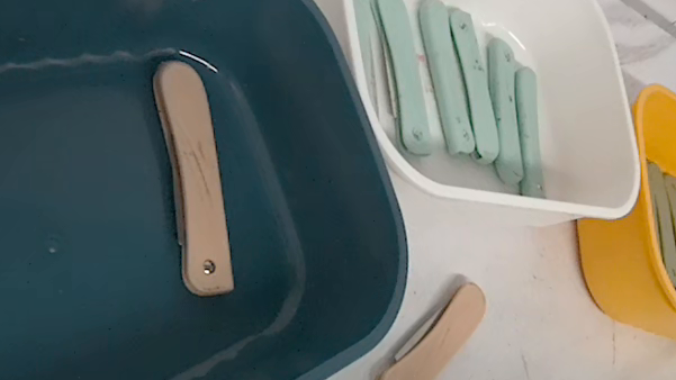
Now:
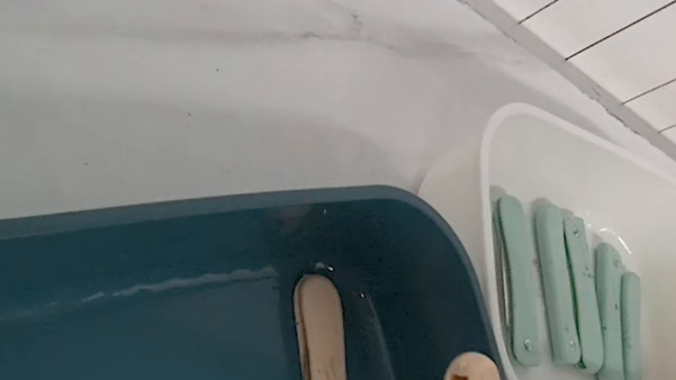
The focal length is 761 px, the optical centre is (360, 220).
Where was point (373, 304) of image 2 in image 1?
[240, 89]
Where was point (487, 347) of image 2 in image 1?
[352, 107]
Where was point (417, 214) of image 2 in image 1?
out of view
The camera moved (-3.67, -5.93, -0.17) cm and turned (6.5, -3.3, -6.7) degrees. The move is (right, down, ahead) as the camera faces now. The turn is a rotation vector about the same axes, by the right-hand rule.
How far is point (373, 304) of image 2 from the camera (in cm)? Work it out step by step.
In image 1: (240, 89)
Lens distortion: small, but non-square pixels can throw off triangulation
Depth by eye ≈ 36.5 cm
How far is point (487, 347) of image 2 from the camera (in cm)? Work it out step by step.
In image 1: (352, 107)
Lens distortion: small, but non-square pixels can throw off triangulation
Depth by eye ≈ 33.2 cm
